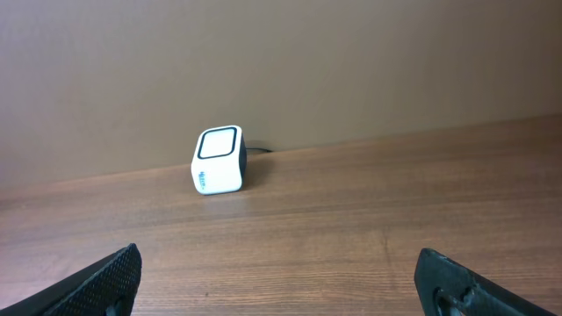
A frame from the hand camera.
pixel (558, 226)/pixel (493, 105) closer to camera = Pixel (558, 226)
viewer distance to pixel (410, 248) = 32.8 cm
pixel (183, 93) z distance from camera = 60.7 cm
